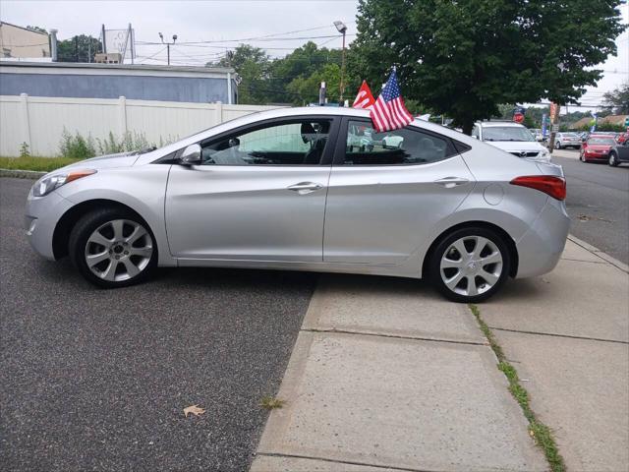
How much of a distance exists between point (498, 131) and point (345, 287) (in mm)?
11364

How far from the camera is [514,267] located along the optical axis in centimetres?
498

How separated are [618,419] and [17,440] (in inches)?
127

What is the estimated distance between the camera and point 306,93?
7781cm

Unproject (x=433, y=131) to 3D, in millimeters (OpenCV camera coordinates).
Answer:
(1042, -914, 4918)

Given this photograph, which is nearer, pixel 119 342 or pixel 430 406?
pixel 430 406

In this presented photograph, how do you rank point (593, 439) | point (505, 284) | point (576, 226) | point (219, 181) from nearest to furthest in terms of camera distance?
1. point (593, 439)
2. point (219, 181)
3. point (505, 284)
4. point (576, 226)

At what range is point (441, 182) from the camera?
15.6 feet

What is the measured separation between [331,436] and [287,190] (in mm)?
2348

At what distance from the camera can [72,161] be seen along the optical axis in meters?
14.2

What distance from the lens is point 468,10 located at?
1238 centimetres

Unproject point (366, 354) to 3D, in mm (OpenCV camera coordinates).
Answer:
(352, 807, 3840)

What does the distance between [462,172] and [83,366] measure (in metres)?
3.29

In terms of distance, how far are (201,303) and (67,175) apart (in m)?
1.63

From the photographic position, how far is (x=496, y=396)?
3361 millimetres

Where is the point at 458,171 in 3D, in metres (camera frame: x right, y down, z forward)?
(1.23, -0.55, 4.80)

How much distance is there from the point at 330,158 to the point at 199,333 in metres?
1.84

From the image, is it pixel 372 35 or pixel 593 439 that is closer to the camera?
pixel 593 439

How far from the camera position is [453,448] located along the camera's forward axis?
2.83 meters

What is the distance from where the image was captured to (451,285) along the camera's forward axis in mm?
4914

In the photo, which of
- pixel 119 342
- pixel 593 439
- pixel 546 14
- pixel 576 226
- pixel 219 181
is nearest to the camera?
pixel 593 439

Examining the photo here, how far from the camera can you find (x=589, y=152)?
31.2m

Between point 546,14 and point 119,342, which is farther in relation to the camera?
point 546,14
